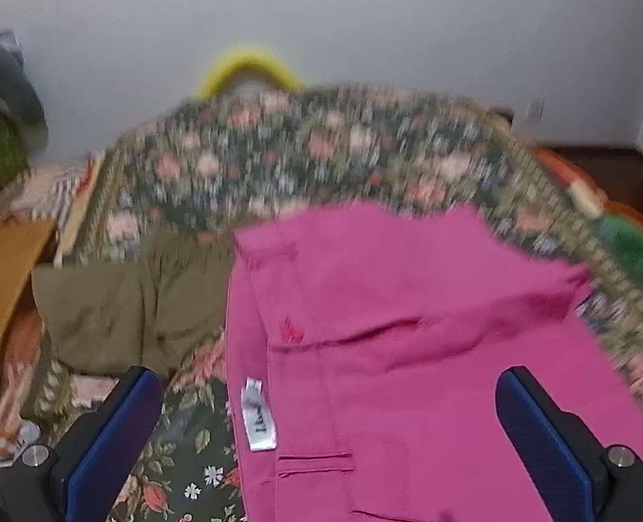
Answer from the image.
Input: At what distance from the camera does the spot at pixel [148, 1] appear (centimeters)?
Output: 110.7
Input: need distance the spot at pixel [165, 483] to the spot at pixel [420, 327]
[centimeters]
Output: 23.3
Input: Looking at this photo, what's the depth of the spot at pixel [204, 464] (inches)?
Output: 9.6
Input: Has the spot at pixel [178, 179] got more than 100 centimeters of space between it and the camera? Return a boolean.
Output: false
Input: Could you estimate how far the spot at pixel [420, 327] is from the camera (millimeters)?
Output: 328
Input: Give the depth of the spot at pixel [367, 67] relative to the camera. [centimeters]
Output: 139.9
